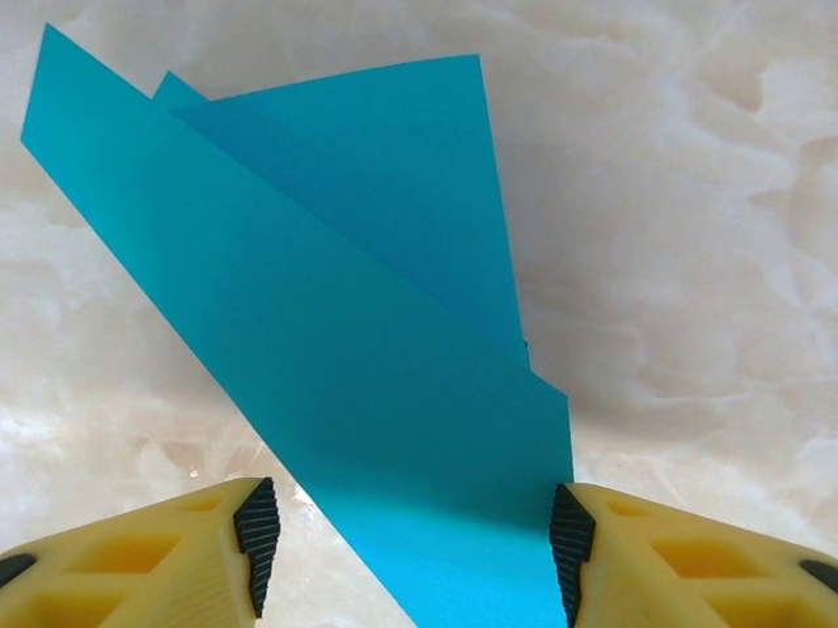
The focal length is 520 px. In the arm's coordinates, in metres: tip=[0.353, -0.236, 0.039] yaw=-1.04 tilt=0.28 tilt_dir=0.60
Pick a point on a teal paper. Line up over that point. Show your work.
Teal paper: pixel (426, 441)
Going straight down, the gripper lands at: (415, 486)
Offset right in the picture ≈ 0.002 m
Offset up in the picture ≈ 0.010 m
Picture right, in the arm's axes = (cos(yaw), sin(yaw)) = (cos(-1.04), sin(-1.04)) = (0.506, -0.862)
Picture up, in the arm's axes = (-sin(yaw), cos(yaw)) = (0.862, 0.506)
Move = offset right * picture right + offset up * picture up = 0.002 * (0.506, -0.862) + 0.010 * (0.862, 0.506) = (0.010, 0.003) m
Target = tip + move = (0.353, -0.236) + (0.010, 0.003) = (0.363, -0.233) m
Length of the move = sqrt(0.010^2 + 0.003^2) = 0.010 m
Lined up before moving (within 0.02 m)? 0.010 < 0.02, so yes
